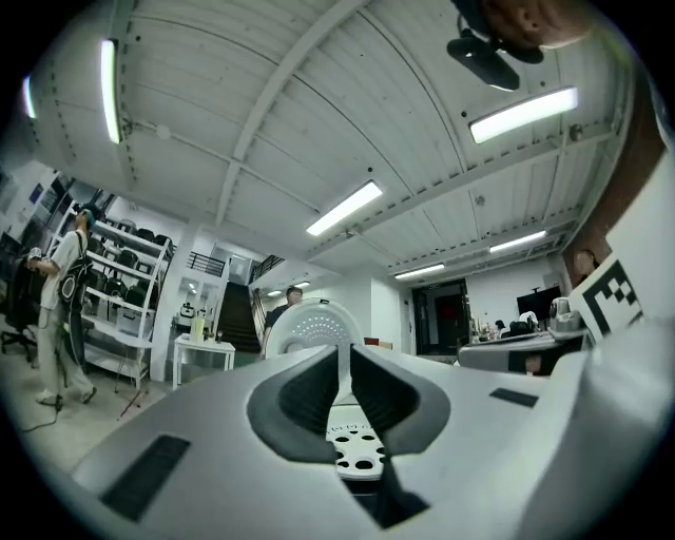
Question: Report the depth value at the point at (402, 322).
Answer: 4.33 metres

Question: What's the as-the-crow-flies distance from the point at (316, 205) to the point at (208, 229)?
Answer: 2.08 metres

Question: Can you tell how far the point at (316, 205) is from the camera?
Answer: 2.29 metres

Question: Is the point at (417, 296) or is the point at (208, 229) the farther one from the camera?
Answer: the point at (417, 296)

Question: how far is the point at (379, 320) from the point at (417, 296) in real life
Answer: 2.14 metres

Question: Is the point at (379, 320) nearer the camera than the point at (394, 164) is? True or false?
Answer: false

